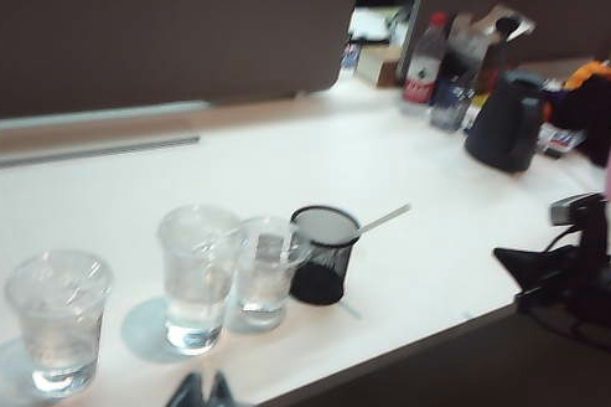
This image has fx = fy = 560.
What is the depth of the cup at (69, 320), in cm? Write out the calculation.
Actual span ≈ 14.0 cm
Endpoints: (48, 252), (89, 381)
Span in pixels = √((89 − 48)² + (381 − 252)²) = 135 px
Depth = focal length × actual span / span in pixels = 560 × 14.0 / 135 = 58.1 cm
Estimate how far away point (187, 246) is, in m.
0.58
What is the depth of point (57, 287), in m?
0.53
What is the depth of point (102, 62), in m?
1.06
